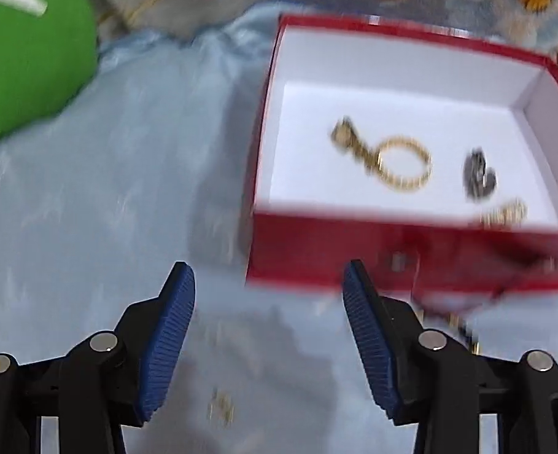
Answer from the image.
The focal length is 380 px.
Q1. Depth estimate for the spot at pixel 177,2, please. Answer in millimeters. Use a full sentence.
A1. The spot at pixel 177,2 sits 424 mm from the camera.

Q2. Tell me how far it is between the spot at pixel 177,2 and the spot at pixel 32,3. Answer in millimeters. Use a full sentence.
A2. Measured point to point, the spot at pixel 177,2 and the spot at pixel 32,3 are 195 mm apart.

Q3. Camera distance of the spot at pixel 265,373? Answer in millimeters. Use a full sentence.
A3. The range from the camera to the spot at pixel 265,373 is 232 mm.

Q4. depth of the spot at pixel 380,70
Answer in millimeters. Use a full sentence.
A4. The spot at pixel 380,70 lies at roughly 379 mm from the camera.

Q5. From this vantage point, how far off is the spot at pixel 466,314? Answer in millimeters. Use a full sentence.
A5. From the viewpoint of this photo, the spot at pixel 466,314 is 264 mm away.

